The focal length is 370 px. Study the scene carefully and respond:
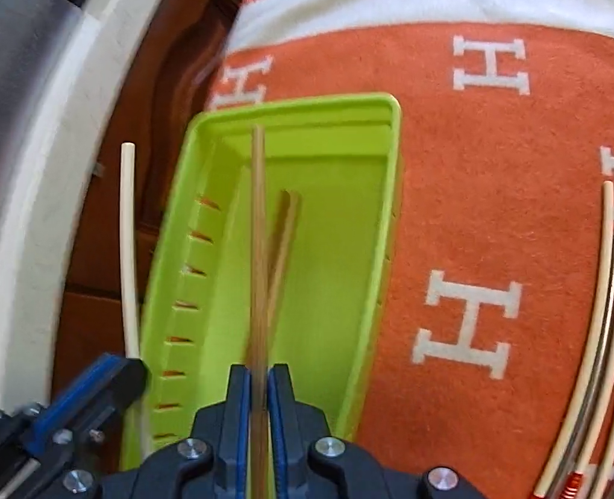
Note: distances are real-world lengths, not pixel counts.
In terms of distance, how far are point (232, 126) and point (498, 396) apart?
0.636 feet

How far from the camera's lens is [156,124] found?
0.293 m

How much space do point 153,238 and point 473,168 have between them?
0.256m

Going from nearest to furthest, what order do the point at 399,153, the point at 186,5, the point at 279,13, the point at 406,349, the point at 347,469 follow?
the point at 347,469 → the point at 399,153 → the point at 406,349 → the point at 279,13 → the point at 186,5

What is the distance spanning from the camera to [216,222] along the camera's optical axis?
0.706 ft

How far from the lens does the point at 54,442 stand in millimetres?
96

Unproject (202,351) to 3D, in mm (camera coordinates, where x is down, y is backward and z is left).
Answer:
(61, -208, 62)

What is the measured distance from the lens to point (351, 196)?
0.639 ft

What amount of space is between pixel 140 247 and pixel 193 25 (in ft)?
0.767

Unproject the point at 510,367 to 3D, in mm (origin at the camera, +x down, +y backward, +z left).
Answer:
(51, -144, -94)

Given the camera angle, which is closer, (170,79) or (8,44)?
(8,44)

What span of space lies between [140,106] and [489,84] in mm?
261

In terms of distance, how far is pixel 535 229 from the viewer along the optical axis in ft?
0.500

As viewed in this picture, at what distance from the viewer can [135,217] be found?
0.918ft

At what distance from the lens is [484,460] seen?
0.136 meters

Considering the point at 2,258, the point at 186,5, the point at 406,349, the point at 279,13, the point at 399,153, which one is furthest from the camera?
the point at 186,5

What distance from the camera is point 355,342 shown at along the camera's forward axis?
0.578 feet

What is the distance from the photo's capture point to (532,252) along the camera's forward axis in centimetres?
15.1

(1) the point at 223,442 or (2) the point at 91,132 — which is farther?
(2) the point at 91,132

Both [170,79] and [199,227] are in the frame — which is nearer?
[199,227]

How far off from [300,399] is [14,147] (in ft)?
0.878

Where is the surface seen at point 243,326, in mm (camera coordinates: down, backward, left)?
(43, -202, 36)

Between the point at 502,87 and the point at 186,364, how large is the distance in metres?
0.243
